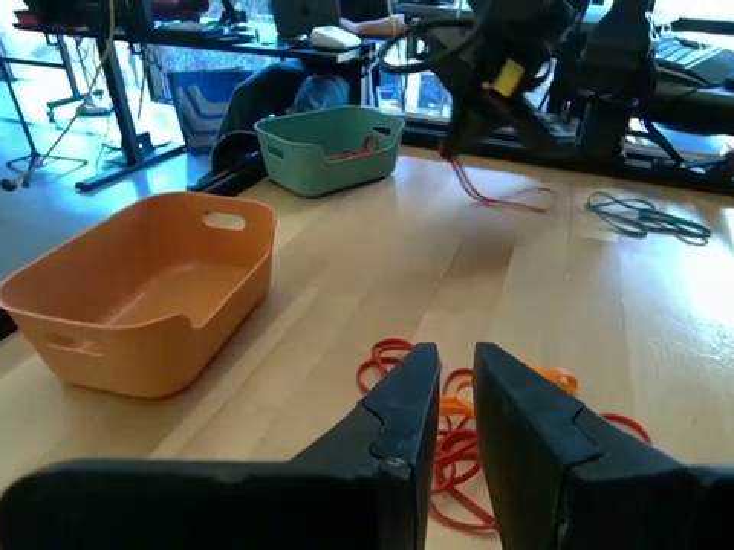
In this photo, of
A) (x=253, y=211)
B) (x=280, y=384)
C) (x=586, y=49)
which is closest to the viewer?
(x=280, y=384)

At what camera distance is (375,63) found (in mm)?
2161

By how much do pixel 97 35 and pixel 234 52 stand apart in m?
0.535

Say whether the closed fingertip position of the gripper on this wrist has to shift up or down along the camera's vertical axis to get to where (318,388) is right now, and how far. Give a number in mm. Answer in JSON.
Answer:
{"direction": "down", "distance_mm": 45}

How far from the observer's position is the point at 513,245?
437 millimetres

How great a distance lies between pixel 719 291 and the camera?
14.79 inches

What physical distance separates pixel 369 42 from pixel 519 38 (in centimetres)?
184.2

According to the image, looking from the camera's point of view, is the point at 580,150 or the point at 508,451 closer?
the point at 508,451

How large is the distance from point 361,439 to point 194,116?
314.8 centimetres

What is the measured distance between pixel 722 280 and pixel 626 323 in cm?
12.6

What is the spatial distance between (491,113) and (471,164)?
0.188m

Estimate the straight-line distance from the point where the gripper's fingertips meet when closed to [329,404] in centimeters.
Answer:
18.1

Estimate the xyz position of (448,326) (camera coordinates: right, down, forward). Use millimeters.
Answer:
(57, 35, 338)

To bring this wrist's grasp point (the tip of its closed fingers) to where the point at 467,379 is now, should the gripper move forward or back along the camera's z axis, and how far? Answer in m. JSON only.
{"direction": "forward", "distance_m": 0.183}

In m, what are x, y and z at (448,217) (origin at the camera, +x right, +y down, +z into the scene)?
(0.081, -0.056, 0.482)

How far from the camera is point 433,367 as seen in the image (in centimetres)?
9.1

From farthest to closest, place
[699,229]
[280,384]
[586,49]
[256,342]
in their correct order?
[586,49]
[699,229]
[256,342]
[280,384]

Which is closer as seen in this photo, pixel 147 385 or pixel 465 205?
pixel 147 385

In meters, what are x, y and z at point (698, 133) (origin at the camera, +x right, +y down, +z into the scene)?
(0.540, -0.231, 0.761)

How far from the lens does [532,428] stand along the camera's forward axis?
66mm

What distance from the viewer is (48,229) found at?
2.150 meters

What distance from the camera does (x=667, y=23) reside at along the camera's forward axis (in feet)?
3.563

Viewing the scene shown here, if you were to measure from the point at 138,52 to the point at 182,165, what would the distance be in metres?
0.799

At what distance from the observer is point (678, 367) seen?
0.301 m

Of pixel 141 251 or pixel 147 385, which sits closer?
pixel 147 385

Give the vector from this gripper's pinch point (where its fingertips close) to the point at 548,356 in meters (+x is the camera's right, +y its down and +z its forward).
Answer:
(0.097, 0.033, 0.201)

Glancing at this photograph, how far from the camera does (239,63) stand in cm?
280.8
